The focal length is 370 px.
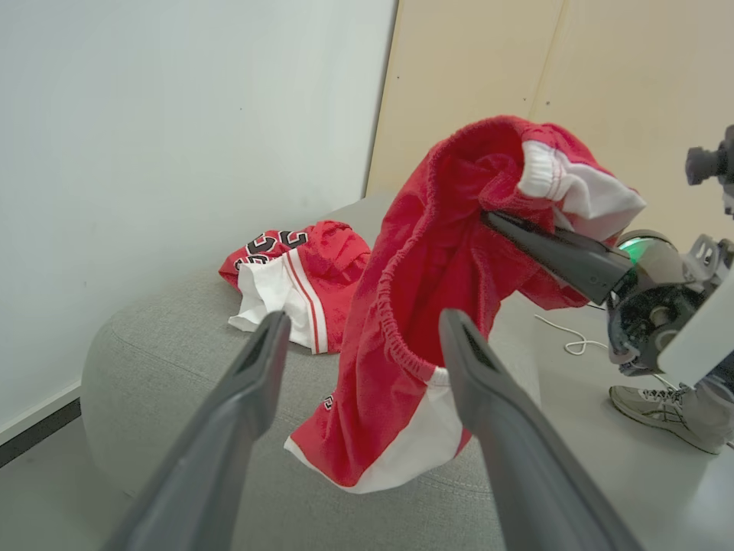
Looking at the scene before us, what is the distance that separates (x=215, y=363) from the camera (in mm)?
397

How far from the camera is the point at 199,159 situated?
78.7cm

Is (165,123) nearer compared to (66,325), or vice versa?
(66,325)

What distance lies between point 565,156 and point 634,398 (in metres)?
1.08

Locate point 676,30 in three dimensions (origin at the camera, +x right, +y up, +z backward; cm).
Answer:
(94.6, 75.1, -113.7)

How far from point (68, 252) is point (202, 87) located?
40.4 centimetres

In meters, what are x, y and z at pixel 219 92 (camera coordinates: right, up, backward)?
(-0.310, 0.385, -0.783)

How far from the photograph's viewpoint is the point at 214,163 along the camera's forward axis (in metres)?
0.83

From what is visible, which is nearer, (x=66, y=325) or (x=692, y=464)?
(x=66, y=325)

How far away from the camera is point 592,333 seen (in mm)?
1343

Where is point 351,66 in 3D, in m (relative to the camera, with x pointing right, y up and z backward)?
(-0.052, 0.703, -1.278)

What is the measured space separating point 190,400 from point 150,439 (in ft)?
0.26

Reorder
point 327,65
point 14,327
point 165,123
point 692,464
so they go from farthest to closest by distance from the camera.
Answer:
point 327,65, point 692,464, point 165,123, point 14,327

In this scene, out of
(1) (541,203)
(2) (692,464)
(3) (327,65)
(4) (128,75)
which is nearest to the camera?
(1) (541,203)

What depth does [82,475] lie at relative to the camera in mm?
572

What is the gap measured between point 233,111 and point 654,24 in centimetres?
129.3

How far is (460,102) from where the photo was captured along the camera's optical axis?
4.701ft

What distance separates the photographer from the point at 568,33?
4.067 feet

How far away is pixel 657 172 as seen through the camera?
1282mm

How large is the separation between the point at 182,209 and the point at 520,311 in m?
0.69

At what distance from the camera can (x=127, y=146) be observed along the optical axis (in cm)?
62.8

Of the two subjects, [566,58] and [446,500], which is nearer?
[446,500]

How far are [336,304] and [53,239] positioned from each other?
481 mm
